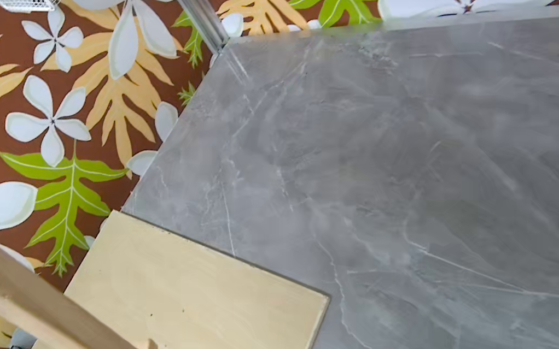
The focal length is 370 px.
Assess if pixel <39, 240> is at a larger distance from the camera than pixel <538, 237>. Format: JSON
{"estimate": true}
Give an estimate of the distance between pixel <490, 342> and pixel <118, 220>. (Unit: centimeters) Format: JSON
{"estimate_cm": 55.0}
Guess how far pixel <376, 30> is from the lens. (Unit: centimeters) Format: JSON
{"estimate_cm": 61.7}
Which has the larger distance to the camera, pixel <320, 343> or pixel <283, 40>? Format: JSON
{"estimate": "pixel <283, 40>"}
